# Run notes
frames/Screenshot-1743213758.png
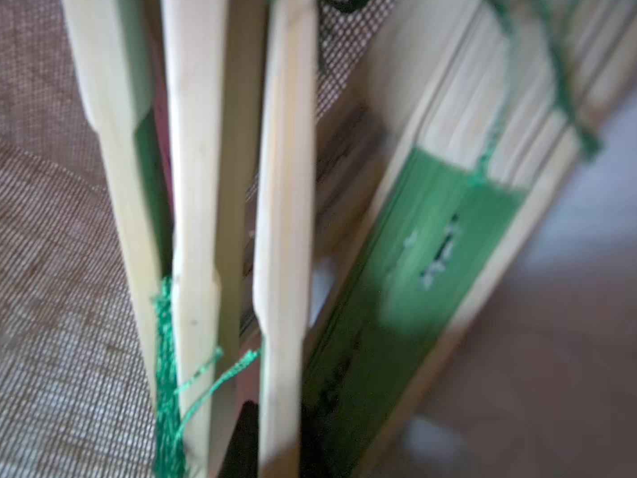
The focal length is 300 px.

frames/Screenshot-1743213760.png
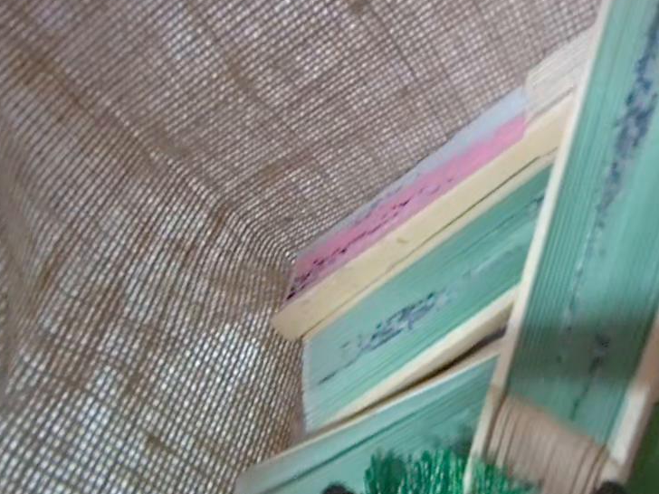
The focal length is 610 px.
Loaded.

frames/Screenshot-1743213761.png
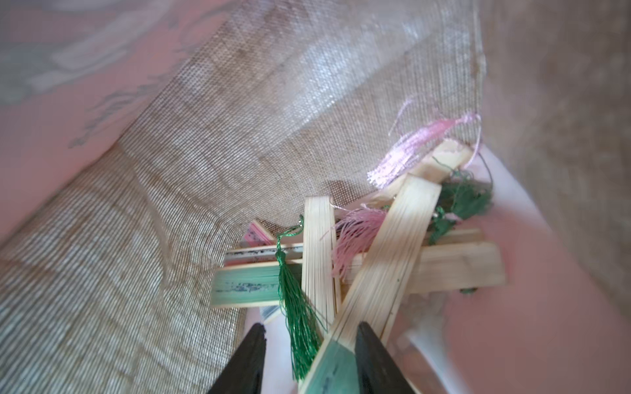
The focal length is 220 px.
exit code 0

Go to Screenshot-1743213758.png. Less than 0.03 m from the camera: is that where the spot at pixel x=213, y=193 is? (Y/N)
N.
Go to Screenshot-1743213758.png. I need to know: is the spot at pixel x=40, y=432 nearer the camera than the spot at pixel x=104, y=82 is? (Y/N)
N.
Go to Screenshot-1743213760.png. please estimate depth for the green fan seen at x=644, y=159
Its depth is about 0.118 m.
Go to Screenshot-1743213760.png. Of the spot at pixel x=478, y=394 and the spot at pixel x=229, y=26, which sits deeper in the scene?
I'd go with the spot at pixel x=229, y=26.
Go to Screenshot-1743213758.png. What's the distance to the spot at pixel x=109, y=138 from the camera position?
The spot at pixel x=109, y=138 sits about 0.058 m away.
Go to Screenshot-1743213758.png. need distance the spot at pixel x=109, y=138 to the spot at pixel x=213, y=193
That's roughly 0.025 m.
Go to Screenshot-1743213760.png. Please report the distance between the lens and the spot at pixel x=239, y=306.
That's 0.232 m.
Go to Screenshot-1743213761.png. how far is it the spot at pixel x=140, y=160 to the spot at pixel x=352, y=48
Looks like 0.170 m.
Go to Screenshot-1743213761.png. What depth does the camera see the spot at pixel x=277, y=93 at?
It's about 0.150 m away.
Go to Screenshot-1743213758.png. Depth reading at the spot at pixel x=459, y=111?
Depth: 0.067 m.
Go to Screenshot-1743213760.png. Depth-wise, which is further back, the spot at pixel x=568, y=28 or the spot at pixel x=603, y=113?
The spot at pixel x=568, y=28 is the farther one.
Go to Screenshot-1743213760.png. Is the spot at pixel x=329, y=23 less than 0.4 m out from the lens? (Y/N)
Y.
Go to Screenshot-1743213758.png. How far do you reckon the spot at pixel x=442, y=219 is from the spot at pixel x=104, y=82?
I'd say 0.076 m.
